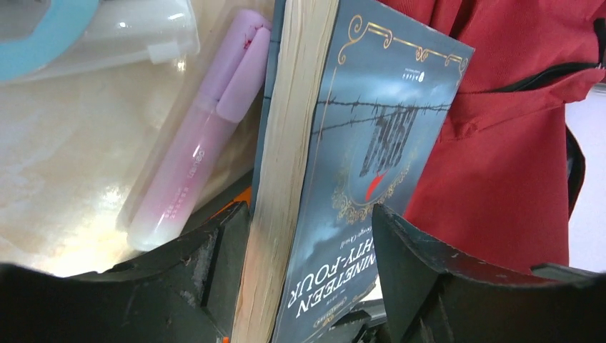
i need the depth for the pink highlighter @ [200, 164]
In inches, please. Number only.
5.5
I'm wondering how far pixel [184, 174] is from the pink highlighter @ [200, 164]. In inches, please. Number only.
0.3
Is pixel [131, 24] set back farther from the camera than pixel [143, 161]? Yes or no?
no
